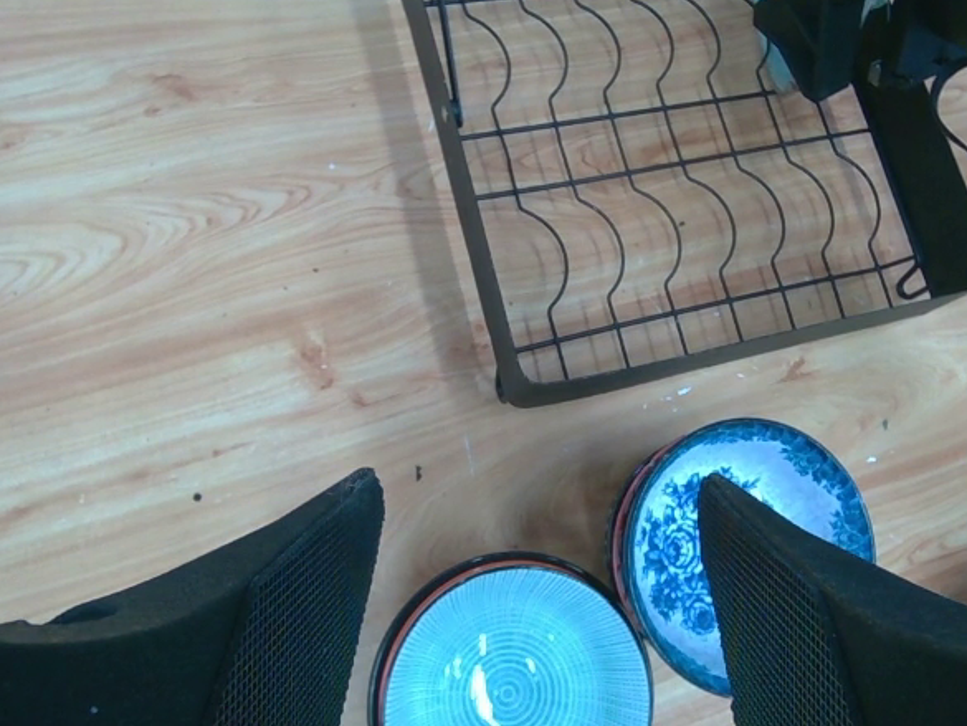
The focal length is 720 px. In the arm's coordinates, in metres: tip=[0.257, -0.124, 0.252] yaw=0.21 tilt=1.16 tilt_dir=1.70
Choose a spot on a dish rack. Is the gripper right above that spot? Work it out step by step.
Dish rack: pixel (711, 220)
Going straight down, the gripper lands at: (460, 548)
Offset right in the image ≈ 0.147 m
Offset up in the image ≈ 0.206 m
Image right, in the arm's axes = (cos(yaw), sin(yaw)) = (cos(0.21), sin(0.21)) = (0.978, 0.208)
Image up, in the arm's axes = (-sin(yaw), cos(yaw)) = (-0.208, 0.978)
Move = offset right · image right + offset up · image up = 0.147 · (0.978, 0.208) + 0.206 · (-0.208, 0.978) = (0.101, 0.232) m
New position = tip + move = (0.257, -0.124) + (0.101, 0.232) = (0.358, 0.108) m
Distance to move = √(0.101² + 0.232²) = 0.253 m
Lined up (within 0.02 m)? 0.253 ≥ 0.02, so no
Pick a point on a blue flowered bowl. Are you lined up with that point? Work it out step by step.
Blue flowered bowl: pixel (749, 450)
Going straight down, the gripper lands at: (460, 548)
Offset right in the image ≈ 0.127 m
Offset up in the image ≈ 0.044 m
Image right, in the arm's axes = (cos(yaw), sin(yaw)) = (cos(0.21), sin(0.21)) = (0.978, 0.208)
Image up, in the arm's axes = (-sin(yaw), cos(yaw)) = (-0.208, 0.978)
Move = offset right · image right + offset up · image up = 0.127 · (0.978, 0.208) + 0.044 · (-0.208, 0.978) = (0.115, 0.069) m
New position = tip + move = (0.257, -0.124) + (0.115, 0.069) = (0.372, -0.055) m
Distance to move = √(0.115² + 0.069²) = 0.134 m
Lined up (within 0.02 m)? 0.134 ≥ 0.02, so no
